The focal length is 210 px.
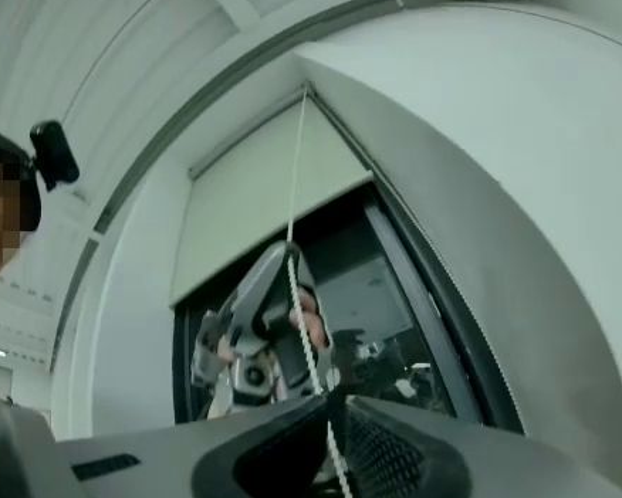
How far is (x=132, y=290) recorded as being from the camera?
1.953ft

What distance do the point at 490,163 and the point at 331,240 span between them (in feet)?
1.322

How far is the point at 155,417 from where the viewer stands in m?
0.430

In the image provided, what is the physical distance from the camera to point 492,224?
0.455 feet

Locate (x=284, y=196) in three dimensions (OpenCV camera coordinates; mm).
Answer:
(-73, -146, 596)

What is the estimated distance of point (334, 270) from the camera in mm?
471

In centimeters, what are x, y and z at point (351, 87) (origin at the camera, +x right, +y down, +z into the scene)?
(6.7, -29.8, 35.1)

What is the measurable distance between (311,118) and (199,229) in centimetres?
59.4

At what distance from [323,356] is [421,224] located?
0.292 metres

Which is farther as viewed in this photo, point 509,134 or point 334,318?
point 334,318

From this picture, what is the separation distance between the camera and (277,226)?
0.546 metres

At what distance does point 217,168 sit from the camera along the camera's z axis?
100.8 centimetres

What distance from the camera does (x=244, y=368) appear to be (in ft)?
0.567

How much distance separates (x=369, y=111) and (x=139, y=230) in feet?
2.804

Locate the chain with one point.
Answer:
[294,173]

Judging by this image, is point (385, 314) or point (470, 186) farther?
point (385, 314)

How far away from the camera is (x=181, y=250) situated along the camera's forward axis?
79.4 cm

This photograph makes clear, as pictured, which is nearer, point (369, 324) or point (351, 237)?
point (369, 324)
